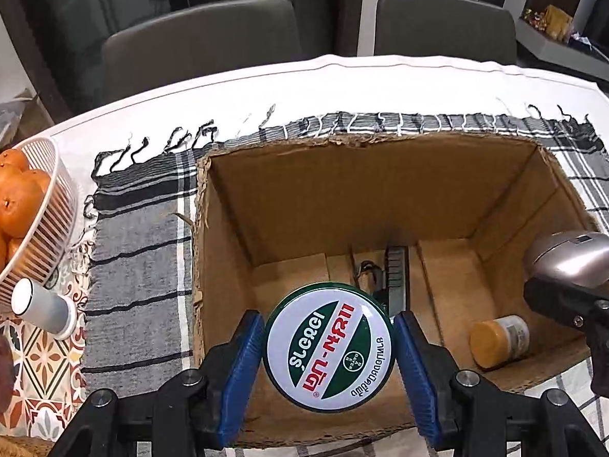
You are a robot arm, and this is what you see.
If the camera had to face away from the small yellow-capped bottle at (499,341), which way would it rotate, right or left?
left

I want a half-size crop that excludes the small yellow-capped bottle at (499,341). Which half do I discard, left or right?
right

